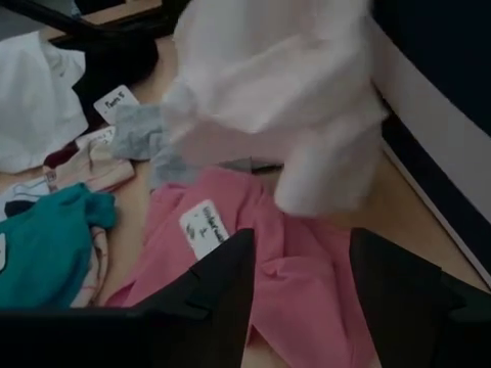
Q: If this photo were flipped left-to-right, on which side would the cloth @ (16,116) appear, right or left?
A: right
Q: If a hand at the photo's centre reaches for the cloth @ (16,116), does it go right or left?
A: left
